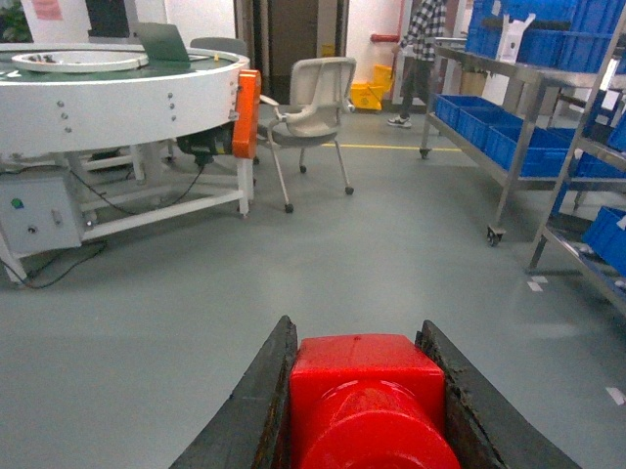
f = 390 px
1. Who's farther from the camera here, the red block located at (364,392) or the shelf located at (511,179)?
shelf
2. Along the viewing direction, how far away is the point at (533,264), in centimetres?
191.7
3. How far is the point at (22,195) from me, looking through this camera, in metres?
1.532
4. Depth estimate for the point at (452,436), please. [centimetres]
7.0
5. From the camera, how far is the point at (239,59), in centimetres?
230.7
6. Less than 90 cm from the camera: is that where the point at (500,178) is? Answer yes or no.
no
